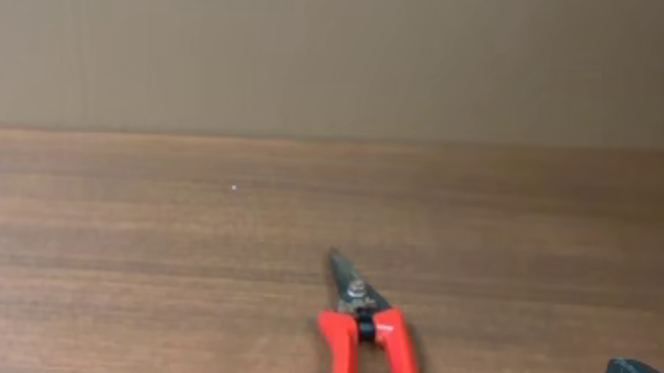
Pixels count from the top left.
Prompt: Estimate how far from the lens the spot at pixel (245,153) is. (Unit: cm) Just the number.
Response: 60.0

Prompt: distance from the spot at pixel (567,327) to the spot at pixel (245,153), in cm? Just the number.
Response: 32.2

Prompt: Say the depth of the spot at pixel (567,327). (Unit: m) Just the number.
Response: 0.407

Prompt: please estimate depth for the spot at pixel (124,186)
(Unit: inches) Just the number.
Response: 20.8

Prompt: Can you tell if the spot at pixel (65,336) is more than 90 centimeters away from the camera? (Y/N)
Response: N

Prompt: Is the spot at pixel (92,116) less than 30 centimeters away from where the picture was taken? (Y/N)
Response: N

